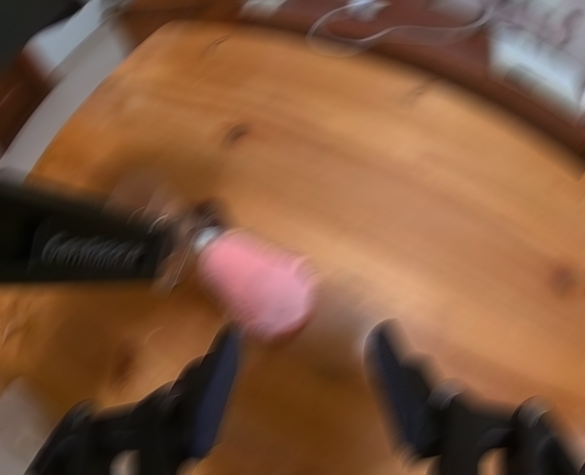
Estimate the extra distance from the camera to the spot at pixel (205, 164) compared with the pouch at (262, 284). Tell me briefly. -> Estimated 0.052 m.
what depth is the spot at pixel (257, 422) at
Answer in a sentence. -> It's 0.149 m away.
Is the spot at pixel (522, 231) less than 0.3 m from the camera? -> Yes
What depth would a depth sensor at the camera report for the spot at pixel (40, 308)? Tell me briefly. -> Depth: 0.184 m.
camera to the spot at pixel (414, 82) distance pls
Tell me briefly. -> Maybe 0.231 m.
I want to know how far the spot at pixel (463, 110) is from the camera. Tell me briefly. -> Maybe 0.218 m.
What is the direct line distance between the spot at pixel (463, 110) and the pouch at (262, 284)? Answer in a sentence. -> The distance is about 0.213 m.
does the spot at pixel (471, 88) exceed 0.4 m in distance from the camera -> Yes
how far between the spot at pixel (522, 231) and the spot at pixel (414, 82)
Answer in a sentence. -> They're about 0.151 m apart.
